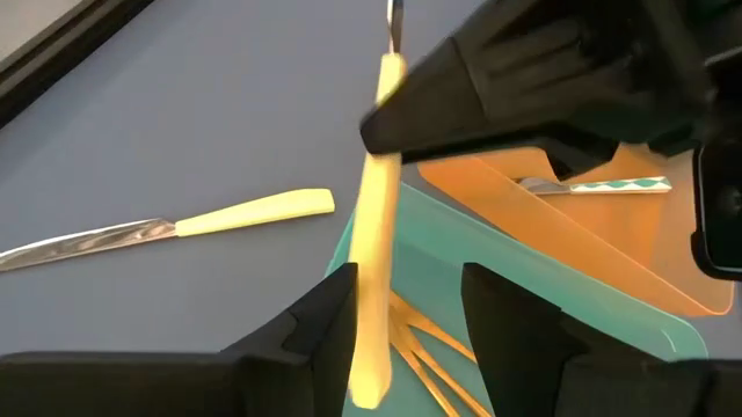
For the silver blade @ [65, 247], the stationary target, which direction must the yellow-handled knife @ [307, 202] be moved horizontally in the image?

left

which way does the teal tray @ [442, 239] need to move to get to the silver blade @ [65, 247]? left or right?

left

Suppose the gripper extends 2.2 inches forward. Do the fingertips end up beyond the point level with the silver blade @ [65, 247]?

no

